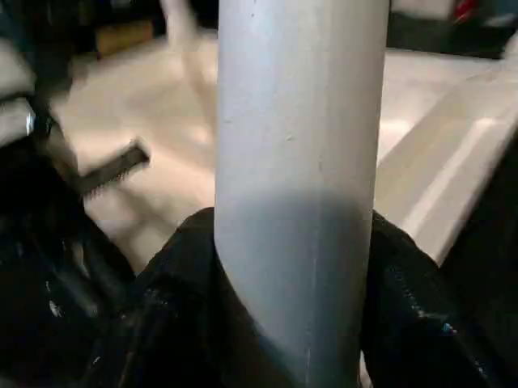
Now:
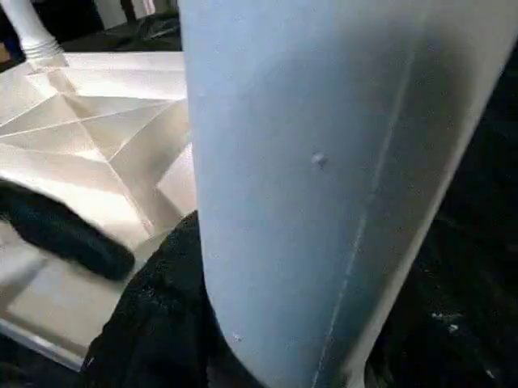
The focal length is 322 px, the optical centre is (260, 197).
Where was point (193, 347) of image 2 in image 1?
on the gripper
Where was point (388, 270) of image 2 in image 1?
on the gripper
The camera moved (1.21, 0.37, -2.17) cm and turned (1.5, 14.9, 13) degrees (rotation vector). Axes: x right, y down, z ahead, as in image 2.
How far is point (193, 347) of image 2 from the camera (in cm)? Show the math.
In image 1: it moves with the camera, so can't triangulate
Depth ≈ 6.5 cm
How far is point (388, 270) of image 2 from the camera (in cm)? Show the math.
In image 1: it moves with the camera, so can't triangulate
Depth ≈ 6.1 cm
